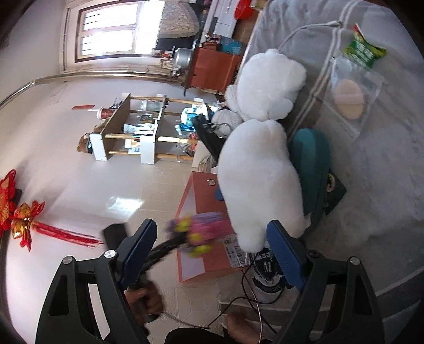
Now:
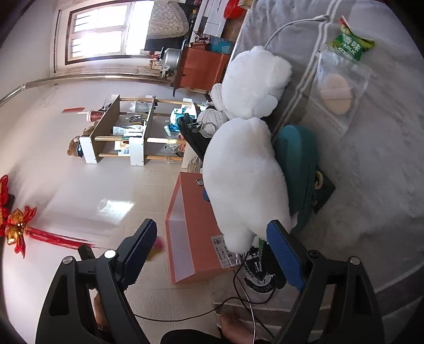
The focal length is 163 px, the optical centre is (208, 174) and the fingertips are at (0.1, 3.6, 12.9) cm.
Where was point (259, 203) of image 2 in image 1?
[275, 204]
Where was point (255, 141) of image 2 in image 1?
[271, 143]
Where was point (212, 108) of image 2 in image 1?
[226, 109]
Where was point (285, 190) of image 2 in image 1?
[299, 191]
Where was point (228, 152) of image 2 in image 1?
[245, 152]
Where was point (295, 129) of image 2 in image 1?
[310, 132]
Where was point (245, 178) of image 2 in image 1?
[261, 179]
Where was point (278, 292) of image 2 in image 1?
[287, 292]
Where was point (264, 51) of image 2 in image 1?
[280, 55]
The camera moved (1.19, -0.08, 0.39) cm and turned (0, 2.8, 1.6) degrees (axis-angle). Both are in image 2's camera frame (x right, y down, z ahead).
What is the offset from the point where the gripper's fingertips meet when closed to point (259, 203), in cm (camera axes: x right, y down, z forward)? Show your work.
Same point in image 1: (275, 204)
Lens distortion: small
Corrected for the turn = (275, 204) rotated by (0, -2.8, -1.6) degrees = (267, 202)
Shift in x = 267 - 259 = 8 px, too small to triangulate
Depth ~ 16.8 cm
Right of the camera ~ 5.5 cm
Down from the camera ~ 3.1 cm
Offset = (right, down, depth) - fingertips = (5.5, 3.1, 16.8) - (0.1, 3.6, 12.9) = (5.4, -0.5, 3.9) cm
Would the fingertips close on that exact spot? no
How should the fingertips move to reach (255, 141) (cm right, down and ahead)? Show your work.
Same point in image 1: (271, 143)
Lens distortion: small
Corrected for the turn = (271, 143) rotated by (0, -2.8, -1.6) degrees = (261, 142)
Shift in x = 261 - 255 = 6 px, too small to triangulate
Depth ~ 18.8 cm
Right of the camera ~ 5.6 cm
Down from the camera ~ -4.0 cm
Offset = (right, down, depth) - fingertips = (5.6, -4.0, 18.8) - (0.1, 3.6, 12.9) = (5.5, -7.6, 5.9) cm
Would the fingertips close on that exact spot? no
